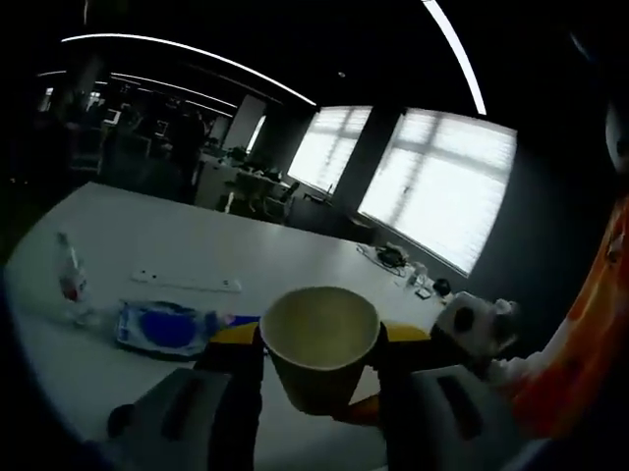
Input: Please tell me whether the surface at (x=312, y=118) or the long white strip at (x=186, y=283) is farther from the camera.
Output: The surface at (x=312, y=118)
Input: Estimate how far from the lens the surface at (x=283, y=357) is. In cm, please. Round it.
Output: 8 cm
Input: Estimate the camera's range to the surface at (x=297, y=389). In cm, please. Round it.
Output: 9 cm
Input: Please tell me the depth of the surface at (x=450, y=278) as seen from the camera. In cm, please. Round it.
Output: 184 cm
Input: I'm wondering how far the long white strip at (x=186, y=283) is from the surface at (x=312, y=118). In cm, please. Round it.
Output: 481 cm
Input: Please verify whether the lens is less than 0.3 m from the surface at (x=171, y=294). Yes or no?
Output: No
